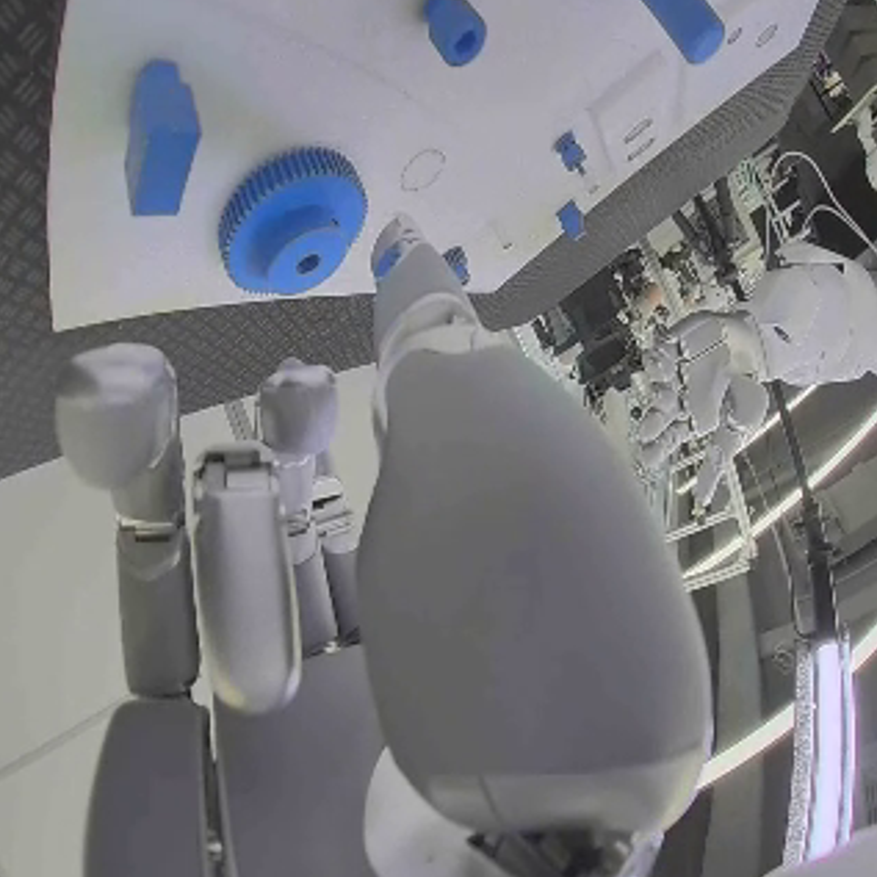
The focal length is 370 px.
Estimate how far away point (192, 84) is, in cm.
7.1
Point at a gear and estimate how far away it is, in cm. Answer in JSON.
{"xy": [294, 222], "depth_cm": 11.8}
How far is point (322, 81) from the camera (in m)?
0.093
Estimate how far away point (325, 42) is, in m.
0.081
